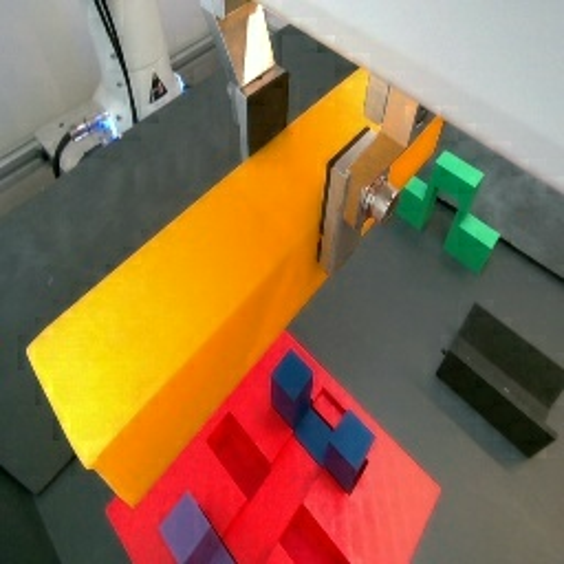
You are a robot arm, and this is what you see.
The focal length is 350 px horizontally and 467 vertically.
Prompt: What's the actual width across the blue square post located at (291, 380)? Use centimetres.
Response: Somewhere near 3.9 cm.

Prompt: Let me know the depth of the blue square post located at (291, 380). Use centimetres.
Response: Estimated at 32.7 cm.

